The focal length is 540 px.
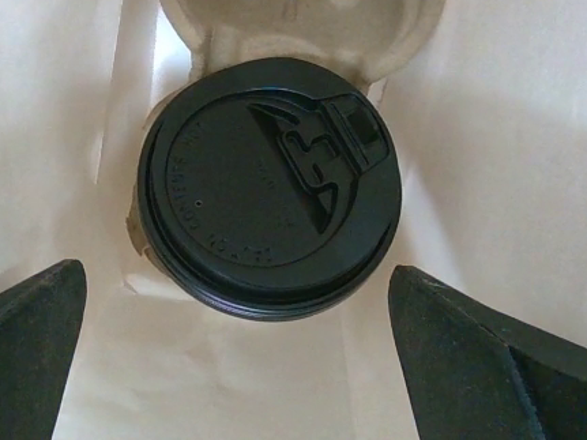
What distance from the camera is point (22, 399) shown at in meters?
0.10

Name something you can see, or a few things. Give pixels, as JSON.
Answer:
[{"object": "coffee cup", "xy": [270, 188]}]

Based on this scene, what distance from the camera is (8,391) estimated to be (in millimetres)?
97

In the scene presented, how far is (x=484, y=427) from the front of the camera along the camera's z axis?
9.5cm

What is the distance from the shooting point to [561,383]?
74mm

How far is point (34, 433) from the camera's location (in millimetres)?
110

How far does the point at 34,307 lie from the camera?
0.356 ft

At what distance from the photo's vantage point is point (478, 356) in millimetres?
97

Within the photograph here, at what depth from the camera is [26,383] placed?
0.10 metres
